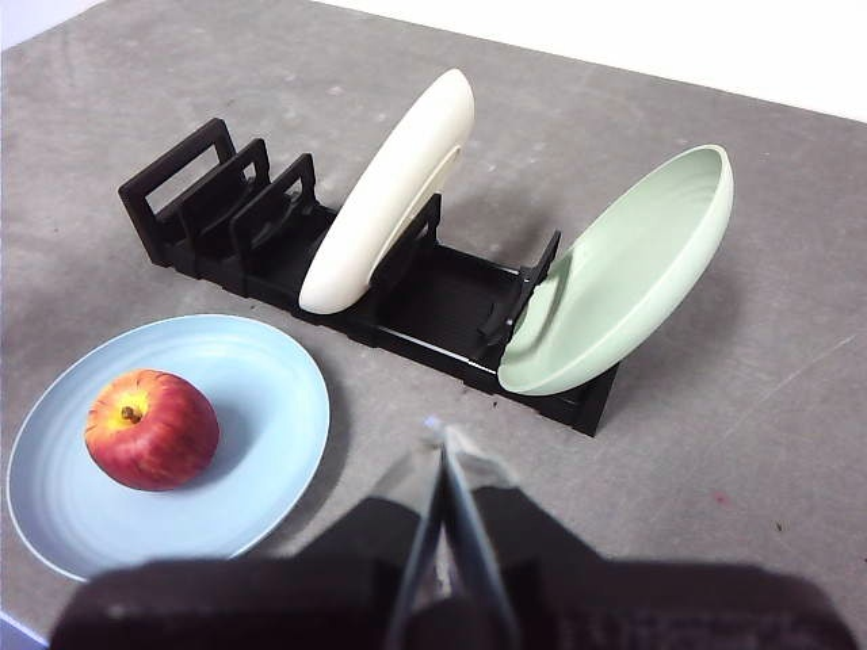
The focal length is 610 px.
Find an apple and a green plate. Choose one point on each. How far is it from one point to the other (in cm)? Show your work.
Apple: at (152, 434), depth: about 35.2 cm
Green plate: at (633, 264), depth: about 42.5 cm
Gap across the image: about 31.6 cm
Depth gap = 42.5 - 35.2 = 7.3 cm
Straight-line distance = sqrt(gap across the image^2 + depth gap^2) = sqrt(31.6^2 + 7.3^2) = 32.4 cm
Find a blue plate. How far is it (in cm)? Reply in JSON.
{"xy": [86, 524], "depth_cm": 37.3}
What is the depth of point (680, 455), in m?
0.42
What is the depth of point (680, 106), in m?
0.71
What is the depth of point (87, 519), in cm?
37.6
